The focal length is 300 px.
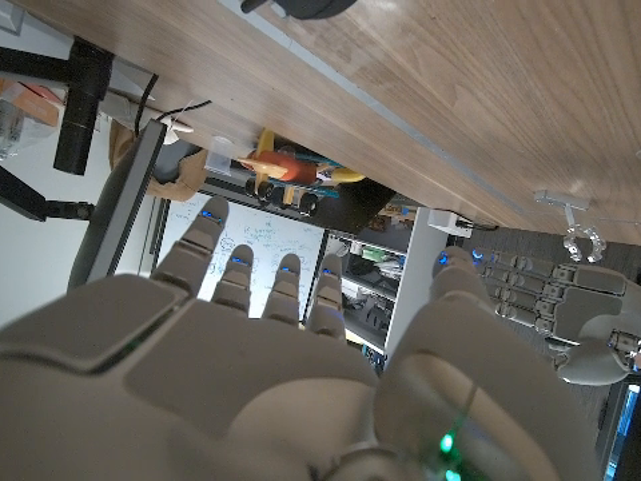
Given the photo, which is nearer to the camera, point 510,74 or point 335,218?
point 510,74

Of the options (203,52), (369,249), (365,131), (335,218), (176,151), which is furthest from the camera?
(369,249)

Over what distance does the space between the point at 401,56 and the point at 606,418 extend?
1.751m

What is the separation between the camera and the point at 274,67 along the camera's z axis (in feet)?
1.064

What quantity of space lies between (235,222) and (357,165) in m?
1.441

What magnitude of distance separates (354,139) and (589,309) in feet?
1.216

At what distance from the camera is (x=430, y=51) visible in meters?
0.229

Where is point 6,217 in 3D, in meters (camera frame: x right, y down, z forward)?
(-1.633, -0.110, 1.657)

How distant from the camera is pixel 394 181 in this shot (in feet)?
2.183

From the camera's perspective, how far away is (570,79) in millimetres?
212

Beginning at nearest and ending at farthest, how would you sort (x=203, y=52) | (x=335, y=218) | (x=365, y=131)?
(x=203, y=52)
(x=365, y=131)
(x=335, y=218)

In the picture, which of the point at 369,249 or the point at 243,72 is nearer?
the point at 243,72

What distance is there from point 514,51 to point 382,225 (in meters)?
2.144

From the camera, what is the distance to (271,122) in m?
0.501

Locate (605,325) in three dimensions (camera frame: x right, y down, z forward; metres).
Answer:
(0.327, 0.090, 0.317)

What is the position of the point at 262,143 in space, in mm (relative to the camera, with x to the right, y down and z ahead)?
(-122, -191, 649)

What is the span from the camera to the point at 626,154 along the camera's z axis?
28.4 centimetres

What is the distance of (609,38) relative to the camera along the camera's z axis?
171 millimetres

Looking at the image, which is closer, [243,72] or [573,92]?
[573,92]

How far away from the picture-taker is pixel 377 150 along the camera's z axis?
0.489m

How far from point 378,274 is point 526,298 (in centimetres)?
187.8

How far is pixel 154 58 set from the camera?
0.388 m

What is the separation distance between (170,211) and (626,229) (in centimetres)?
194.8
